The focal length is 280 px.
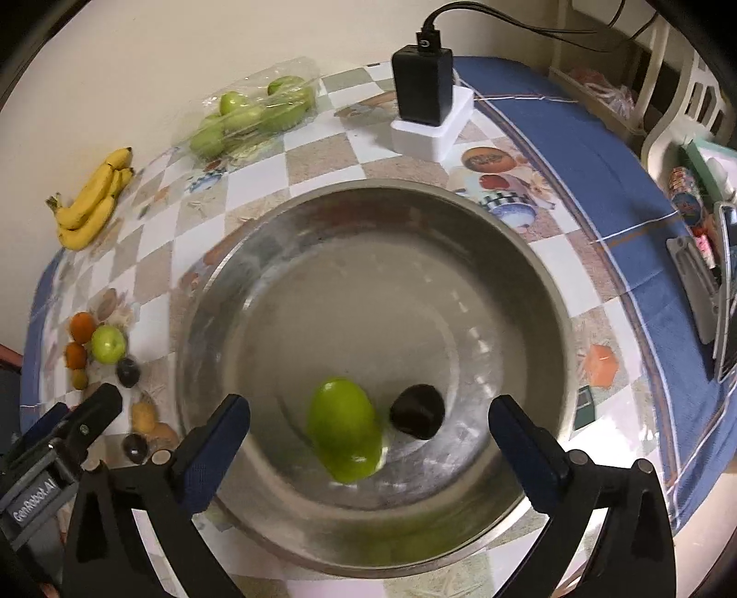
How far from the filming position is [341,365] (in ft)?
0.557

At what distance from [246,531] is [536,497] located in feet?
0.466

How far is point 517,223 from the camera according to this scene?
18.3 centimetres

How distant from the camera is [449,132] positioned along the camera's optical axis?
0.198m

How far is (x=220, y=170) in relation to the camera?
261 mm

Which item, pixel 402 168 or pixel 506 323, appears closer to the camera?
pixel 506 323

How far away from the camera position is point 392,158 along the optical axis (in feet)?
0.737

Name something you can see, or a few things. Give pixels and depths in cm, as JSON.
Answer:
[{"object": "green mango", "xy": [346, 430], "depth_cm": 12.4}, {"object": "white block", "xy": [435, 140], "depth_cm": 19.5}, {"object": "large steel bowl", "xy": [544, 295], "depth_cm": 13.2}, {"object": "dark round fruit", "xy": [417, 416], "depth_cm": 13.0}]

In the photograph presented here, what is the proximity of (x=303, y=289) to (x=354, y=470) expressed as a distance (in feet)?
0.397

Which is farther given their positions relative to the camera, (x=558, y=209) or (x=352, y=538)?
(x=558, y=209)

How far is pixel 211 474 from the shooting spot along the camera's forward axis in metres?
0.069

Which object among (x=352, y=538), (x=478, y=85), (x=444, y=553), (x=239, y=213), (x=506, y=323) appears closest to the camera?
(x=444, y=553)

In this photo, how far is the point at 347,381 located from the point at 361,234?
0.335ft

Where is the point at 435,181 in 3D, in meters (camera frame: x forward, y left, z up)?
(0.208, -0.056, 0.111)

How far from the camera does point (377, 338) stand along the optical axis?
0.172 m

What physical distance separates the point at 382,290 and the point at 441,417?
0.089 meters

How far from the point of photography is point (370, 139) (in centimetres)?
23.8

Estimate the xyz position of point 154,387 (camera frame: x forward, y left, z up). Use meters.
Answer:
(0.186, 0.183, -0.061)
